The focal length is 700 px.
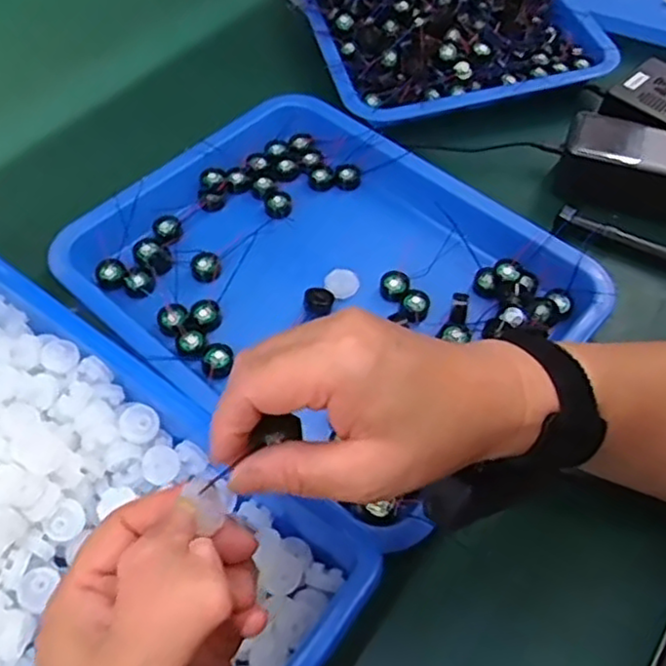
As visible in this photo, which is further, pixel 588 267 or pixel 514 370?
pixel 588 267

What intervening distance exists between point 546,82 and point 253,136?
0.27 metres

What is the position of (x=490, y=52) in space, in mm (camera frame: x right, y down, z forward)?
(145, -258, 619)

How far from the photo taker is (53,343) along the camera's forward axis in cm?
42.5

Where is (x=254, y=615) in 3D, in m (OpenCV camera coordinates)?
(-0.029, 0.104, 0.265)

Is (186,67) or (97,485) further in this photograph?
(186,67)

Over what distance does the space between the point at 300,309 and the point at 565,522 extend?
0.22m

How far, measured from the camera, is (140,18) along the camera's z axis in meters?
0.77

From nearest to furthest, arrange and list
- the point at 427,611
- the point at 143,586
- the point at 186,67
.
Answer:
1. the point at 143,586
2. the point at 427,611
3. the point at 186,67

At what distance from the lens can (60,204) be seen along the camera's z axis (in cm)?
61.9

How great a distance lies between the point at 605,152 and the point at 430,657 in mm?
377

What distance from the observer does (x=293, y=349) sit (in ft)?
0.87

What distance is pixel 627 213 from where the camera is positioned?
0.55m

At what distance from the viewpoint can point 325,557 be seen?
38.5 cm

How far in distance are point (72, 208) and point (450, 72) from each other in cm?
36.1

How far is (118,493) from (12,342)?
11.8 cm

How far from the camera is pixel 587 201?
22.01 inches

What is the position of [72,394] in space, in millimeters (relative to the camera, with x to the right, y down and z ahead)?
(-149, 35, 408)

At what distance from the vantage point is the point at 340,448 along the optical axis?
0.27 meters

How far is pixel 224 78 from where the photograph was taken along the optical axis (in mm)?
629

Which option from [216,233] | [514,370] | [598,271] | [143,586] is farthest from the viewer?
[216,233]

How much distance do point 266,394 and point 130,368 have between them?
16.8cm

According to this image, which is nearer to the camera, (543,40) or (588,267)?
(588,267)
